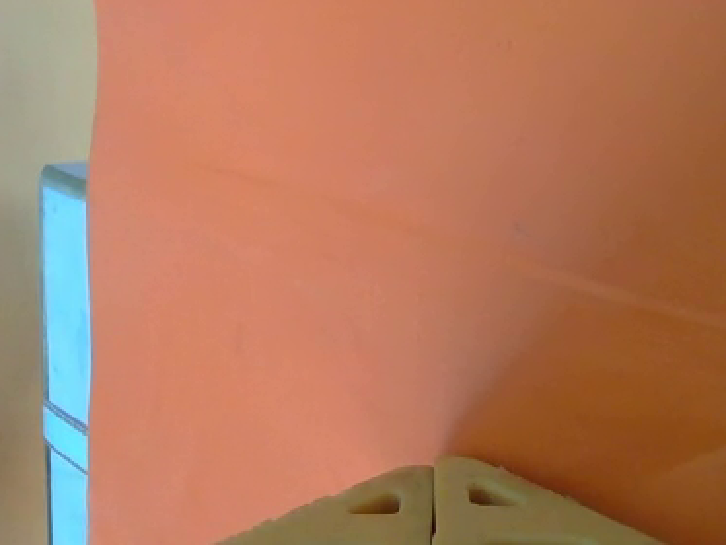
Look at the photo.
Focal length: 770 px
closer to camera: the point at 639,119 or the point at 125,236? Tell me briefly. The point at 639,119 is nearer the lens.
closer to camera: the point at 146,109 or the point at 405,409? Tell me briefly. The point at 405,409 is nearer the lens.
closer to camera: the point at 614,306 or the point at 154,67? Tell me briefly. The point at 614,306 is nearer the lens.
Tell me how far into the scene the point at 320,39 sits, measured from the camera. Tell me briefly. Estimated at 4.1 inches.
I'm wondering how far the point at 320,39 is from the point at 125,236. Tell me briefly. Looks like 2.2 inches.
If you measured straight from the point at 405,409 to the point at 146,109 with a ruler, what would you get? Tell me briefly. ~2.7 inches
